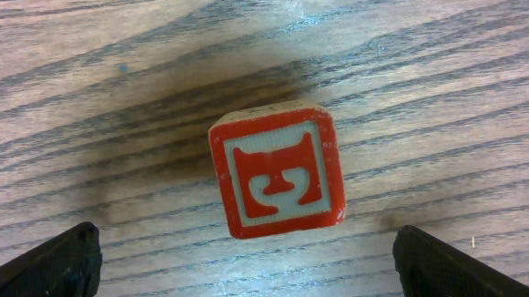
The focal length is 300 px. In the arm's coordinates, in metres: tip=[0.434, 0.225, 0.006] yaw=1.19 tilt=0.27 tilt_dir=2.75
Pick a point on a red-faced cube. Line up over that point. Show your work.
Red-faced cube: pixel (273, 146)
Where the gripper would land: (253, 223)
Offset right in the picture ≈ 0.004 m
Offset up in the picture ≈ 0.035 m
Picture right, in the arm's axes = (cos(yaw), sin(yaw)) = (cos(1.19), sin(1.19)) = (0.372, 0.928)
Picture up, in the arm's axes = (-sin(yaw), cos(yaw)) = (-0.928, 0.372)
Move = offset right * picture right + offset up * picture up = 0.004 * (0.372, 0.928) + 0.035 * (-0.928, 0.372) = (-0.031, 0.017) m
New position = tip + move = (0.434, 0.225) + (-0.031, 0.017) = (0.403, 0.242) m
Length of the move = sqrt((-0.031)^2 + 0.017^2) = 0.035 m
Already lined up (within 0.02 m)? 0.035 >= 0.02, so no
